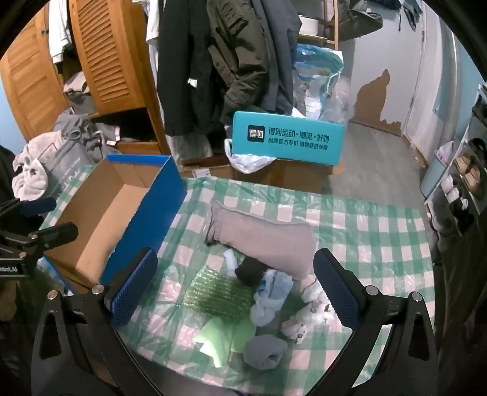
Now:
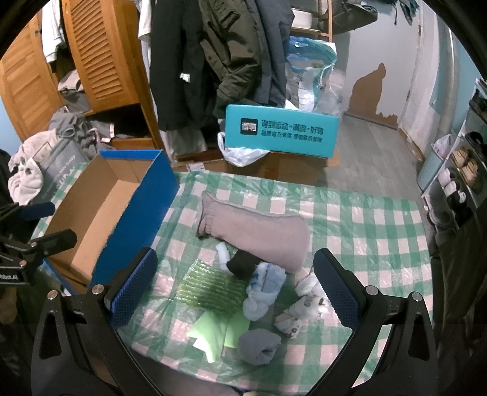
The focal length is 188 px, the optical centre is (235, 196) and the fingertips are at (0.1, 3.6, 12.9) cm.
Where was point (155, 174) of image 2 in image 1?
[164, 180]
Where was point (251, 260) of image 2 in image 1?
[258, 267]
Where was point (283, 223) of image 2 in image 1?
[290, 230]
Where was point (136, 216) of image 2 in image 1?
[144, 221]
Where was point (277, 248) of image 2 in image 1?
[284, 255]
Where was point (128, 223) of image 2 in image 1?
[136, 228]
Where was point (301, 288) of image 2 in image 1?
[307, 295]
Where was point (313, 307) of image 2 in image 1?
[319, 313]
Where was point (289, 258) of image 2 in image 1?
[296, 265]
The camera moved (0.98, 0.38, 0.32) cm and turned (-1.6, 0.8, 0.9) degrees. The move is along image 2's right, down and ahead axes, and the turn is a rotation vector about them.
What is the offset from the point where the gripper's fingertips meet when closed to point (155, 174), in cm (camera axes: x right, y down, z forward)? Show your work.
In image 1: (164, 180)
Lens distortion: small
With the camera's turn undone = (164, 180) rotated by (1.6, -0.8, -0.9) degrees = (161, 176)
Disparity in x = 161 − 155 = 6 px, too small to triangulate
Depth by eye ≈ 32.4 cm
Right of the camera ≈ -14.7 cm
Down from the camera ≈ -4.2 cm
Offset = (right, down, depth) − fingertips = (-14.7, -4.2, 32.4) − (0.1, 3.6, 12.9) = (-14.8, -7.8, 19.5) cm
Between the fingers? no
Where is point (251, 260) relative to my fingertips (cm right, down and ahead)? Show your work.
In image 1: (258, 267)
Lens distortion: small
With the camera's turn undone = (258, 267) rotated by (1.6, -0.8, -0.9) degrees = (256, 261)
Disparity in x = 256 − 251 = 5 px, too small to triangulate
Depth by eye ≈ 27.8 cm
Right of the camera ≈ 2.4 cm
Down from the camera ≈ 9.8 cm
Offset = (right, down, depth) − fingertips = (2.4, 9.8, 27.8) − (0.1, 3.6, 12.9) = (2.3, 6.2, 14.9) cm
Between the fingers? no
